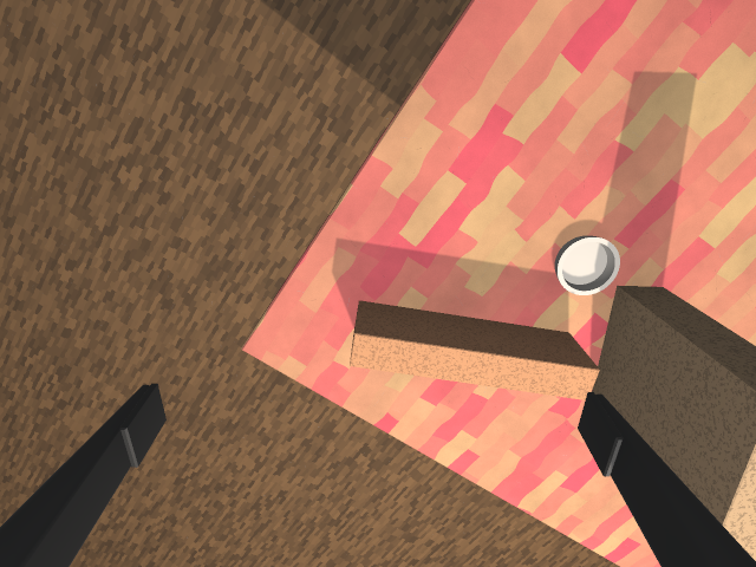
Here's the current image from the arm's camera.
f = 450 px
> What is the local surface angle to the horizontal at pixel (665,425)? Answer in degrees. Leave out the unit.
90
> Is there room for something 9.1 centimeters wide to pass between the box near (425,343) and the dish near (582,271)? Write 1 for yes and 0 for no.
0
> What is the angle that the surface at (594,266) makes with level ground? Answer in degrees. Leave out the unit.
0
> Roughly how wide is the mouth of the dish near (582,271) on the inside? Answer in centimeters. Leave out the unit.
4.8
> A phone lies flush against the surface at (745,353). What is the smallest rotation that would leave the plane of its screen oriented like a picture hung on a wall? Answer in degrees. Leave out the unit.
0
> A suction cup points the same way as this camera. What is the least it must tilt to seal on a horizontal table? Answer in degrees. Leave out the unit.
21
